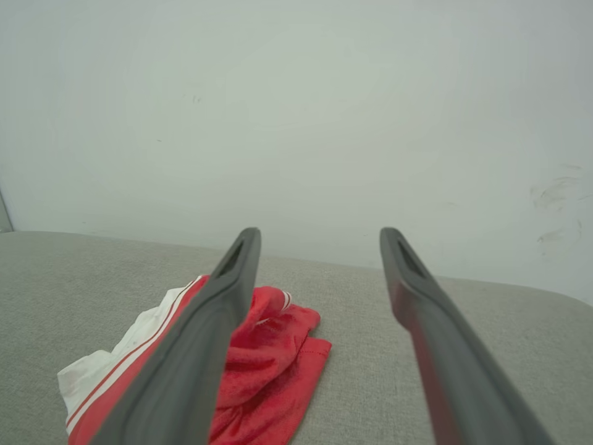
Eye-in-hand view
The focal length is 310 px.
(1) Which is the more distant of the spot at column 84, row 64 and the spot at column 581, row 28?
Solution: The spot at column 84, row 64.
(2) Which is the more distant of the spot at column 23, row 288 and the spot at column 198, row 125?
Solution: The spot at column 198, row 125.
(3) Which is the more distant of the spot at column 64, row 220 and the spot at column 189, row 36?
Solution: The spot at column 64, row 220.
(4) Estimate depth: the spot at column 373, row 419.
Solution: Approximately 24.1 centimeters.
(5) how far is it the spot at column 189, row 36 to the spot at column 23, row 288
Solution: Approximately 52.4 centimeters.
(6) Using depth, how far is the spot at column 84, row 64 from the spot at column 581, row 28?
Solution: Approximately 97.7 centimeters.
